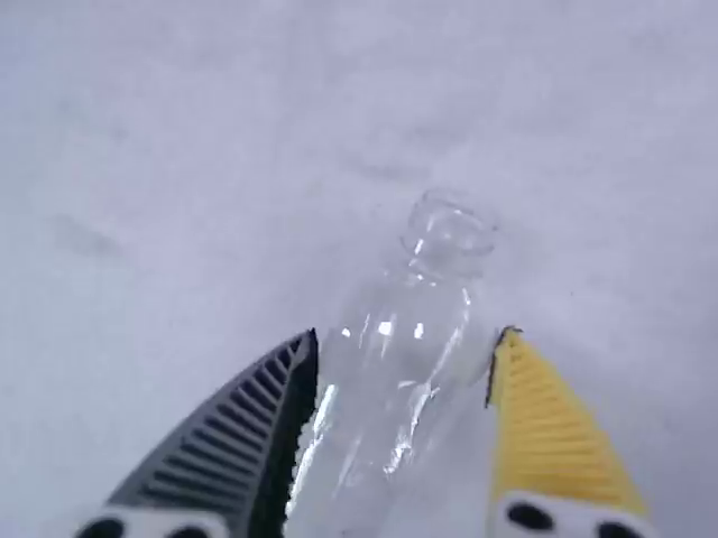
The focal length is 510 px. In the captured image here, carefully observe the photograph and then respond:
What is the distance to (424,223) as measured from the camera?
148 mm

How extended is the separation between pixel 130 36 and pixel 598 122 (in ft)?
0.432

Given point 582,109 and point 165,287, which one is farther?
point 165,287

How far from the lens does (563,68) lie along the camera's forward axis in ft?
0.390

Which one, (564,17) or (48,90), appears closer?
(564,17)

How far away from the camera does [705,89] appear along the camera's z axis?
11.3 cm

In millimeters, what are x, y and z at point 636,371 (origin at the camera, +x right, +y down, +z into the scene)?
(82, 30, 152)

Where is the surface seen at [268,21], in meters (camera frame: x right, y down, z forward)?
(-0.024, -0.065, 0.134)

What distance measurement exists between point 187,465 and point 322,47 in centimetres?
10.4

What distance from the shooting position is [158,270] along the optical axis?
0.189m

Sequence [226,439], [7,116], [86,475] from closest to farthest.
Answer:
[226,439] < [7,116] < [86,475]

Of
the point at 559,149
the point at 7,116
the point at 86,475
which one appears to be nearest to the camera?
the point at 559,149

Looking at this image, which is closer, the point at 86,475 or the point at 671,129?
the point at 671,129

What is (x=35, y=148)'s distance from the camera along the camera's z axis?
0.181 metres

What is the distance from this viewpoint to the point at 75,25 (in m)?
0.153

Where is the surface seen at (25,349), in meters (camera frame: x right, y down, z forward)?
(-0.157, 0.037, 0.237)

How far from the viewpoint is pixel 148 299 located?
0.649 ft

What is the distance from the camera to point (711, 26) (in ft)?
0.352

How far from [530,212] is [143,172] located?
0.125 m

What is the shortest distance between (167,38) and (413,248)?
9.3 cm

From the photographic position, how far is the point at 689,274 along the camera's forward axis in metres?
0.134

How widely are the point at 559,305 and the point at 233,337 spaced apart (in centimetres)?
11.7

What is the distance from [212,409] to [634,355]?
0.396 ft
